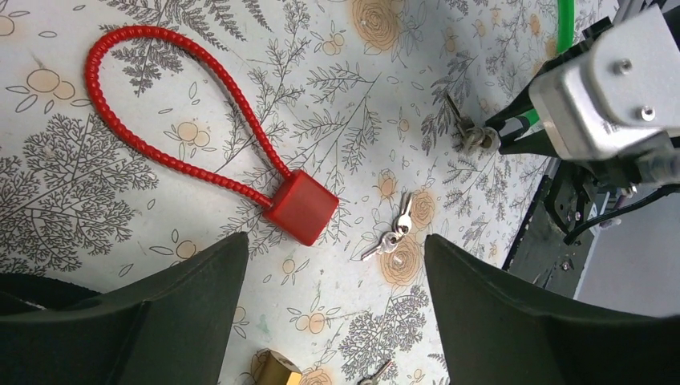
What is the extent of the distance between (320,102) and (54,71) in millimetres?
132

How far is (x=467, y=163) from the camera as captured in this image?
29.3 cm

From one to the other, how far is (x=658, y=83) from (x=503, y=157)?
0.19 meters

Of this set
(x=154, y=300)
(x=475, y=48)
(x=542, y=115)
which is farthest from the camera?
(x=475, y=48)

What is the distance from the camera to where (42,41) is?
14.7cm

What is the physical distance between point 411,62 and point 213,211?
0.18 metres

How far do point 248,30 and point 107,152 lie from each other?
0.326 ft

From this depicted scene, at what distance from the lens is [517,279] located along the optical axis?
9.5cm

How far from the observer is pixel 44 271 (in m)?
0.15

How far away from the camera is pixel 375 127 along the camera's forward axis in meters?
0.24

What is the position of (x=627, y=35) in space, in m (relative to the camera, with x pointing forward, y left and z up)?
(0.130, -0.109, 0.061)

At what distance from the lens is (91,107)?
15.5cm

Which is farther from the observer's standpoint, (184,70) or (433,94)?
(433,94)

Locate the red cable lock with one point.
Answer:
[301,206]

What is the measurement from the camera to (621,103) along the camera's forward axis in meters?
0.13

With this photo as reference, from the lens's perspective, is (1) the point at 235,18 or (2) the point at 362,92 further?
(2) the point at 362,92

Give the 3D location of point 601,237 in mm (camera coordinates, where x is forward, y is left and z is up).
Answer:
(420, -319, -50)

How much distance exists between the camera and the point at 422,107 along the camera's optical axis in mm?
266
